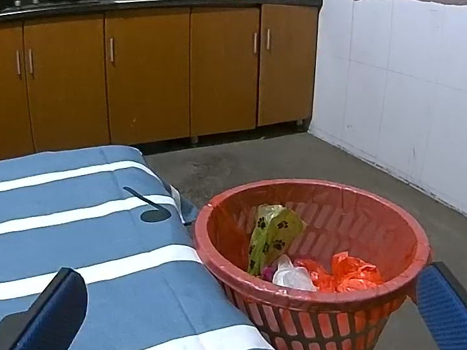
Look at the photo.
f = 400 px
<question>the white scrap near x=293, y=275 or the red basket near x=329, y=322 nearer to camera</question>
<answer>the red basket</answer>
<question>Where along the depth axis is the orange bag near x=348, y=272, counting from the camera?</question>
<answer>approx. 48.3 cm</answer>
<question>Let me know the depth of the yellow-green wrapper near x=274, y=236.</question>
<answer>approx. 48.3 cm</answer>
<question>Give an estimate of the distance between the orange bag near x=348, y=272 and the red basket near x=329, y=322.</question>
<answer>approx. 14.3 cm</answer>
